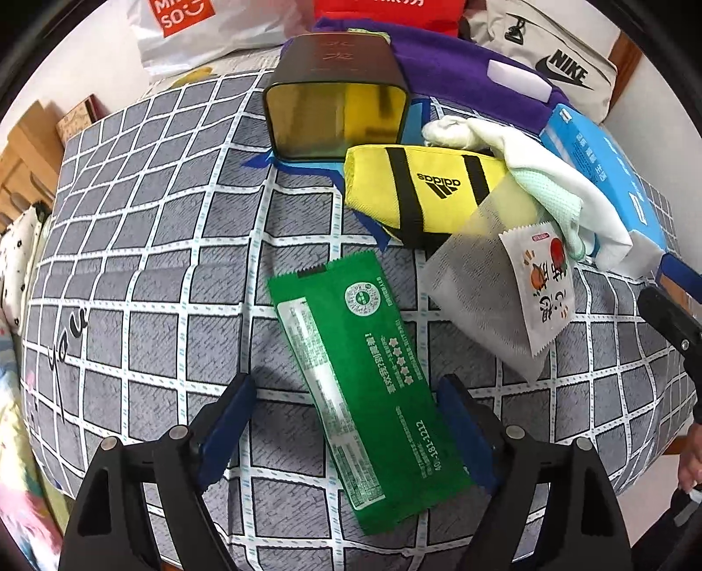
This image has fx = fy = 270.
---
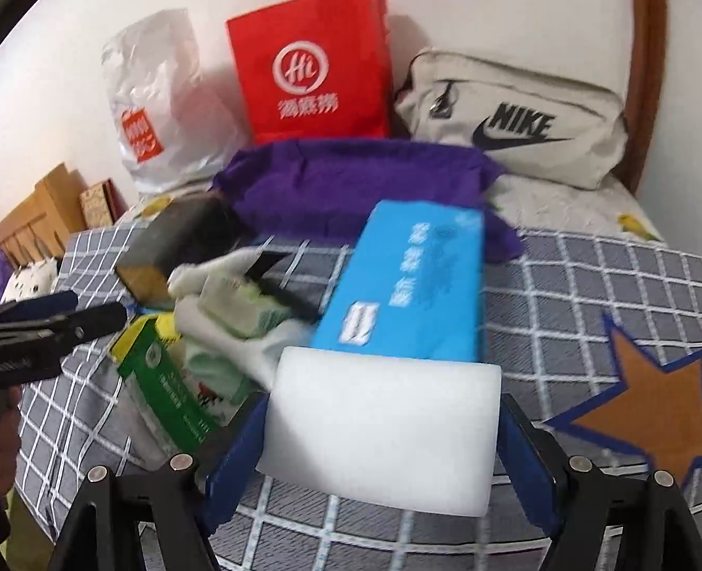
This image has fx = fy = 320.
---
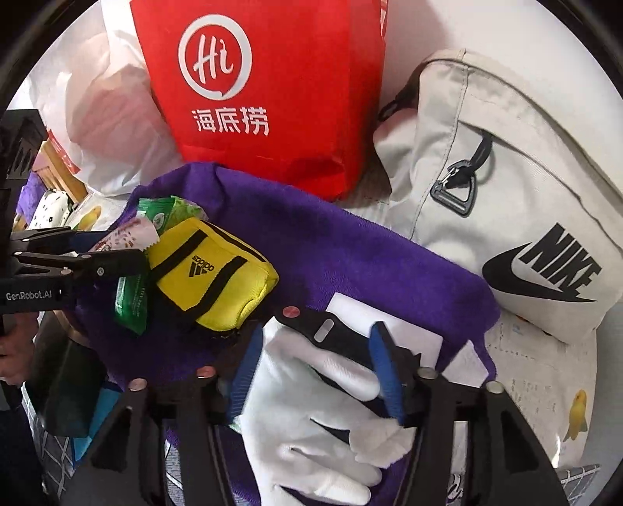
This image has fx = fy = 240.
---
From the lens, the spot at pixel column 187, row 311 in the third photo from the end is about 4.7 inches away.
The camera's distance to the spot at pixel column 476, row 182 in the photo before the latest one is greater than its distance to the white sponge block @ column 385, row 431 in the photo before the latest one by 8.7 inches.
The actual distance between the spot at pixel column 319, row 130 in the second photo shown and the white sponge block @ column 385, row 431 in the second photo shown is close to 18.9 inches.
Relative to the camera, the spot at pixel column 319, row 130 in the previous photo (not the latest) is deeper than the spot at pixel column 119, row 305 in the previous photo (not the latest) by 12.3 inches.
